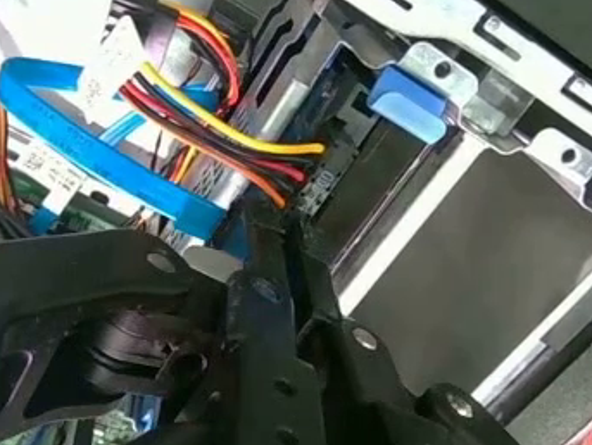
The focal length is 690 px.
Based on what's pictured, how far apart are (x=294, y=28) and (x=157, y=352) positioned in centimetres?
11.7

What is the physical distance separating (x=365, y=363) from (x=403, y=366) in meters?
0.13

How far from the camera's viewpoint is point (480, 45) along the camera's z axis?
0.13 meters

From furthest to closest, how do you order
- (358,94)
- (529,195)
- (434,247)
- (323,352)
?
(434,247) > (529,195) > (358,94) > (323,352)

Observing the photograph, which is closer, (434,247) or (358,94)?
(358,94)

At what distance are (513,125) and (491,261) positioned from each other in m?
0.07

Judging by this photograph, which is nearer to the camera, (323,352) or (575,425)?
(323,352)

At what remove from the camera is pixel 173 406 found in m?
0.11

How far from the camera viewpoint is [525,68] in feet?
0.45

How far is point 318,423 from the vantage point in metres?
0.09

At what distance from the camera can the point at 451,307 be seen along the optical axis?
230mm

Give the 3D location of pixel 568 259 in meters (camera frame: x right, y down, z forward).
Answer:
(0.067, 0.010, 0.177)

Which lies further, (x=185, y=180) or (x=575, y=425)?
(x=185, y=180)

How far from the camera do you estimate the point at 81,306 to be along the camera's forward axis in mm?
91

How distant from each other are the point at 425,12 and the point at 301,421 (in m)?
0.08

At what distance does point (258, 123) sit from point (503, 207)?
3.98 inches

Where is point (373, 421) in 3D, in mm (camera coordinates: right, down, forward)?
(11, 29, 98)

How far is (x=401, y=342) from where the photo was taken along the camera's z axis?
25.2cm

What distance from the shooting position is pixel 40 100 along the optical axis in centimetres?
16.3

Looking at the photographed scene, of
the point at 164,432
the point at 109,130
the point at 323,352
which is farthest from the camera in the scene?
the point at 109,130

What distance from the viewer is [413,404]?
0.12 m

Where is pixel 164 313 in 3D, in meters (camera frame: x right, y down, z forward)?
(-0.021, 0.014, 0.107)
